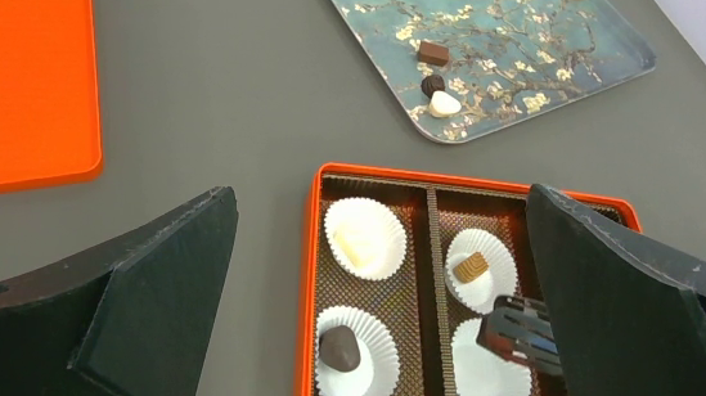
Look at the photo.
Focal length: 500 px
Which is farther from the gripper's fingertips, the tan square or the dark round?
the dark round
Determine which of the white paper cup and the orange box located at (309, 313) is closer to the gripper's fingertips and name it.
the orange box
